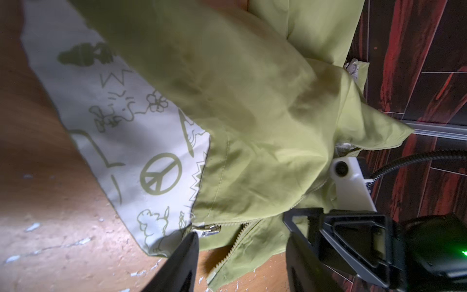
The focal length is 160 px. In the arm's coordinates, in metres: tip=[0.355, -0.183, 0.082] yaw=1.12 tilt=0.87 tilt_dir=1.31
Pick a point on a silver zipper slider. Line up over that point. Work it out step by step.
Silver zipper slider: at (207, 230)
Where the gripper would land: (174, 195)
Offset right in the image ≈ 0.024 m
Offset up in the image ≈ -0.048 m
Image right, in the arm's axes = (cos(yaw), sin(yaw)) = (cos(1.12), sin(1.12)) = (0.436, 0.900)
Image up, in the arm's axes = (-sin(yaw), cos(yaw)) = (-0.900, 0.436)
Move = offset right × image right + offset up × image up = 0.024 × (0.436, 0.900) + (-0.048) × (-0.900, 0.436) = (0.054, 0.001) m
New position = tip + move = (0.355, -0.183) + (0.054, 0.001) = (0.409, -0.182) m
Length of the move = √(0.054² + 0.001²) = 0.054 m
Already lined up (within 0.02 m)? 0.054 ≥ 0.02, so no
